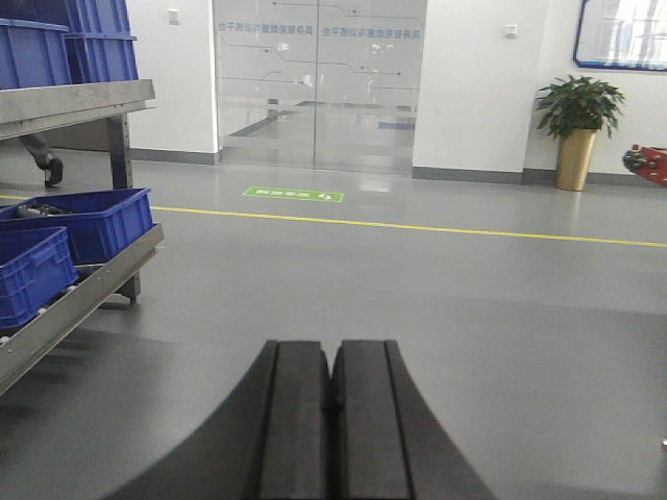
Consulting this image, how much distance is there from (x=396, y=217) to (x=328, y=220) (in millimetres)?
456

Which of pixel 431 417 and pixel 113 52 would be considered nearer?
pixel 431 417

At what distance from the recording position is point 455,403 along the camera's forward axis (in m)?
1.578

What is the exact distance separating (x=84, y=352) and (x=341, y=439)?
1.912 metres

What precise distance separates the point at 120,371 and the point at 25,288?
20.82 inches

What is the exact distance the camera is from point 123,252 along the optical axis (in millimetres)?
1740

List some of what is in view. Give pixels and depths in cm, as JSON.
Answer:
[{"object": "metal rack", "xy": [94, 276], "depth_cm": 154.2}, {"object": "potted plant", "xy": [579, 109], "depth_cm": 406.2}, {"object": "grey floor", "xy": [469, 302], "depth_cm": 222.5}, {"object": "green floor sign", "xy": [294, 194], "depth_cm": 383.8}]

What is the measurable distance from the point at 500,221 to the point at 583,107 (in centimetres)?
140.4

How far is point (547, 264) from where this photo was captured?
8.785 ft

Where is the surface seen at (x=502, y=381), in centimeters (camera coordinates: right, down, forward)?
(58.7, 50.5, 168.6)

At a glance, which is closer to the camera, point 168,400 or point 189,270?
point 168,400

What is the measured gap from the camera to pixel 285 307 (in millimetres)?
2117

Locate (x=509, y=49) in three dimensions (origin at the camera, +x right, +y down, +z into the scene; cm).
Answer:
(149.3, -141.8, 414.9)

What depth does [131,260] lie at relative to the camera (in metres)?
1.790

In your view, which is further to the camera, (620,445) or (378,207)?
(378,207)

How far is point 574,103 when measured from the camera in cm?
406.7

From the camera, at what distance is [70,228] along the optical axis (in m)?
1.675

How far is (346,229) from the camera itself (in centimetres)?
309.7
